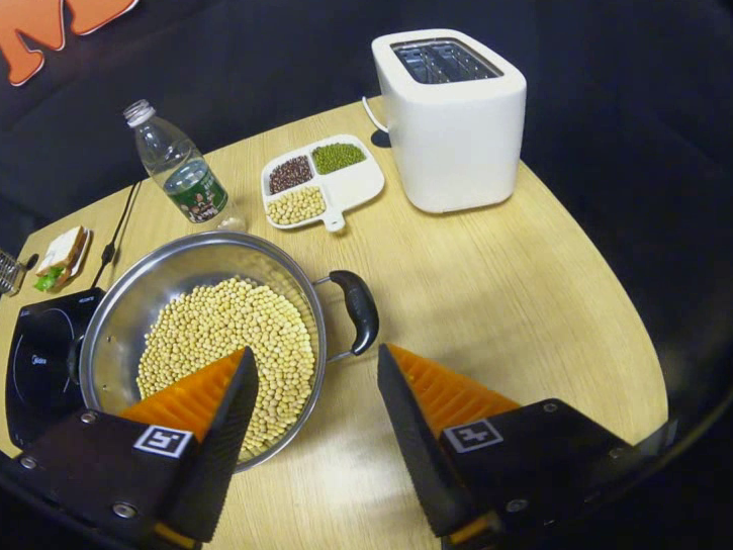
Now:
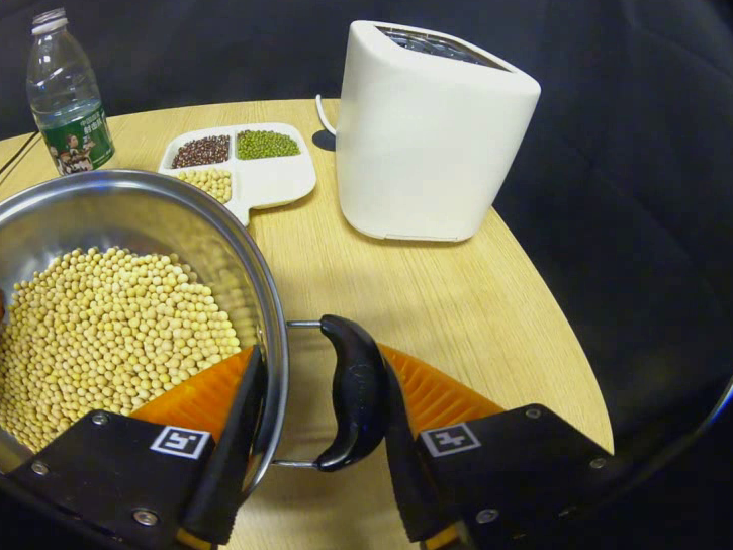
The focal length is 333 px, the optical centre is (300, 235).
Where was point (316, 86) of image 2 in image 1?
[360, 87]
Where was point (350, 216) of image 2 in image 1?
[415, 201]
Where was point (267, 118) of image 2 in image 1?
[329, 132]
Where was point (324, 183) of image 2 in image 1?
[390, 177]
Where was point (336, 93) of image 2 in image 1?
[377, 91]
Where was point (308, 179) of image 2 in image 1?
[378, 178]
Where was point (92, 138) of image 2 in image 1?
[212, 190]
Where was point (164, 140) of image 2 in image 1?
[253, 170]
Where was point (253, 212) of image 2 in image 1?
[345, 214]
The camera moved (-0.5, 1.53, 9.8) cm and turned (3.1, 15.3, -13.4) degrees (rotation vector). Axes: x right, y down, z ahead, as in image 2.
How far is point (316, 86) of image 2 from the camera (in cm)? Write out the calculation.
Same point in image 1: (360, 87)
Lens distortion: too large to triangulate
Estimated depth ~ 52.6 cm
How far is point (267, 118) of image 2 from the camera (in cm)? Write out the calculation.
Same point in image 1: (329, 132)
Lens distortion: too large to triangulate
Estimated depth ~ 42.9 cm
